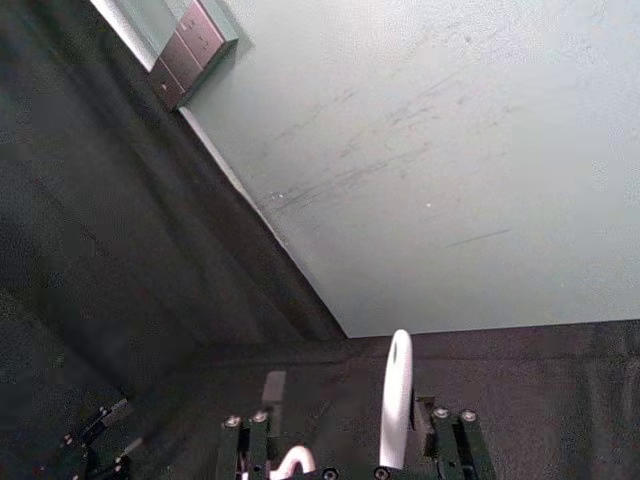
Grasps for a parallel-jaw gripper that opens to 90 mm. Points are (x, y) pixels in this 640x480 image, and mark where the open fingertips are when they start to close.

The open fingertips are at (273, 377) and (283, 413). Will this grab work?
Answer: Yes

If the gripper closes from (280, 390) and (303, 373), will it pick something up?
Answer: No

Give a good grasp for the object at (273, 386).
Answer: [[269, 398], [293, 380]]

